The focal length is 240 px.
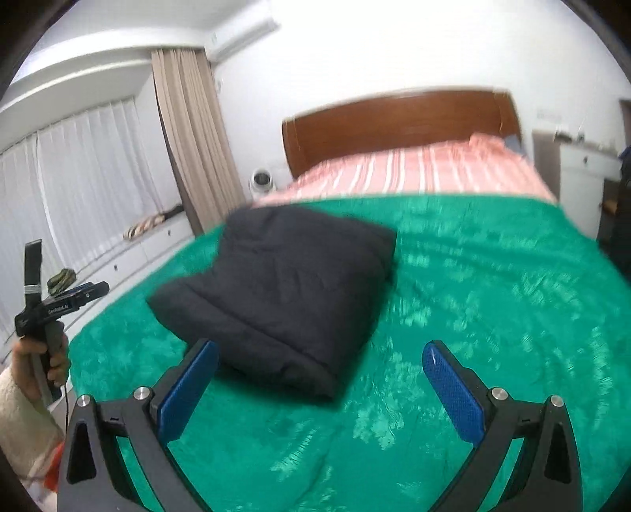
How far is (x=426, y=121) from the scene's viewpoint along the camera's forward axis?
4.196ft

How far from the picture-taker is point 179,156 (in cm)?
180.1

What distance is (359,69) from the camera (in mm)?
1329

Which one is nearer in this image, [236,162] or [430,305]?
[430,305]

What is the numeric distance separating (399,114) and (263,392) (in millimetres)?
1736

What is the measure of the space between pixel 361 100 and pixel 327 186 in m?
0.801

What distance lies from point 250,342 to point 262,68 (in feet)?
7.814

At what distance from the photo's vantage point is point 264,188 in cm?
208.6

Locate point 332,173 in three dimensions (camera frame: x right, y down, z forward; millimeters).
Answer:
(82, -615, 1474)

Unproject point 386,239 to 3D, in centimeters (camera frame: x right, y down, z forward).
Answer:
(11.3, -5.0, 39.6)

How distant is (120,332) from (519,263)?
93.9 centimetres

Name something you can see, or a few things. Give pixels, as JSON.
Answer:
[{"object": "low white window ledge", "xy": [130, 252]}]

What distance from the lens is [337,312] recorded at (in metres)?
0.258

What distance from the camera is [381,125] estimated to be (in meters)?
1.436

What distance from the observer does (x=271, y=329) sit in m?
0.234

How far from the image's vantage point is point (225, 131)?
2.149 metres

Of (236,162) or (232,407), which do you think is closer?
(232,407)

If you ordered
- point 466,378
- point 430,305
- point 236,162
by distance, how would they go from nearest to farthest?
point 466,378
point 430,305
point 236,162
